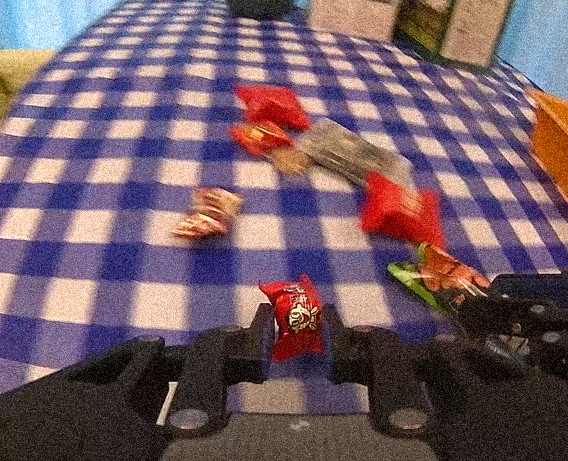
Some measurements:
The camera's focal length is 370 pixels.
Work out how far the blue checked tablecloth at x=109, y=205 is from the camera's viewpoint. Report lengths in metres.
That's 0.232 m.
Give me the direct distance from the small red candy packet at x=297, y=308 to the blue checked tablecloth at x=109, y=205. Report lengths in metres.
Just about 0.156 m.
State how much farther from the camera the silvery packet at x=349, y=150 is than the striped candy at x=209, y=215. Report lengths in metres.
The silvery packet at x=349, y=150 sits 0.052 m further back.
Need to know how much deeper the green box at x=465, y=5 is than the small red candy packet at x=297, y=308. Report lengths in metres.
It's 0.280 m deeper.
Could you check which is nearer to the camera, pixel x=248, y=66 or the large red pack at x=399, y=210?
Pretty sure it's the large red pack at x=399, y=210.
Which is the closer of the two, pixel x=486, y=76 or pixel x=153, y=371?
Pixel x=153, y=371 is in front.
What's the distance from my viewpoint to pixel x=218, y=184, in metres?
Roughly 0.259 m.
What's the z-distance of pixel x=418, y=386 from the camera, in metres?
0.069 m, roughly.
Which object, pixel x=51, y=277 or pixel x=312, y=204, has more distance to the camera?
The more distant is pixel x=312, y=204.
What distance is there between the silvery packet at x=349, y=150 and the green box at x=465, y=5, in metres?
That's roughly 0.378 m.
